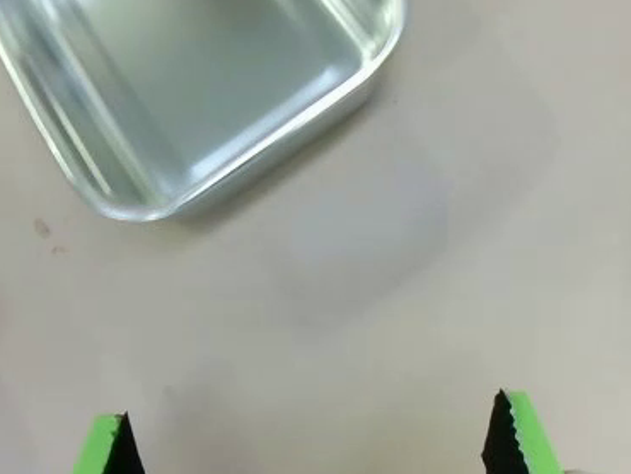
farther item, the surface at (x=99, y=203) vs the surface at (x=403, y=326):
the surface at (x=403, y=326)
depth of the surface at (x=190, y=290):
243mm
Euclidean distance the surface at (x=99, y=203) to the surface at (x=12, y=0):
121mm
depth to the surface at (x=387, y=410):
232mm
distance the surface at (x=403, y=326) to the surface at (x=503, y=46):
122mm
